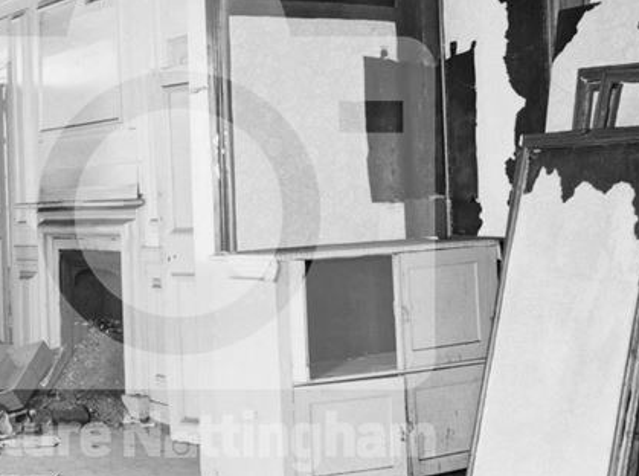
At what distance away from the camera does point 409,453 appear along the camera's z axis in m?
5.24

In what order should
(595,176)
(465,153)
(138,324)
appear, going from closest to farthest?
1. (595,176)
2. (465,153)
3. (138,324)

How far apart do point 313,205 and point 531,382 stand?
153 cm

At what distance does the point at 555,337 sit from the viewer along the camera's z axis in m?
4.70

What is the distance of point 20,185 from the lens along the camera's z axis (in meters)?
8.76

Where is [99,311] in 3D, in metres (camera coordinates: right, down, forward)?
(-1.54, 0.52, 8.00)

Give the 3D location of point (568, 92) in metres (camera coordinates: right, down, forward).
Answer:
(1.06, -0.63, 5.14)

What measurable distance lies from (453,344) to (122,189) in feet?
8.47

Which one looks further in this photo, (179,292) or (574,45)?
(179,292)

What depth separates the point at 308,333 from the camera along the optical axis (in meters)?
5.53

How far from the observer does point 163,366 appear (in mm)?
6820

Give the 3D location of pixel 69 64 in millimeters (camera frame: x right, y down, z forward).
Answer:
(-1725, -1197, 7840)

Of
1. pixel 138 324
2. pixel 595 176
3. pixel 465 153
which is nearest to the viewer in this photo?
pixel 595 176

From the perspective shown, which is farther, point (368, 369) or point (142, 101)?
point (142, 101)

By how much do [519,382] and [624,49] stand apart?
1.45 metres

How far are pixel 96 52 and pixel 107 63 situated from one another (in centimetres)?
19

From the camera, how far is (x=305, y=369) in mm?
4944

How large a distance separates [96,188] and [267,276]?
280cm

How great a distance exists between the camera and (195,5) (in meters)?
5.56

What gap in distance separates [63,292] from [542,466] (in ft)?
14.8

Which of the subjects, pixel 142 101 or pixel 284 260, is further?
pixel 142 101

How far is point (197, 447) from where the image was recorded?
638 cm

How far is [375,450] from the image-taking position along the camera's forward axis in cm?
516
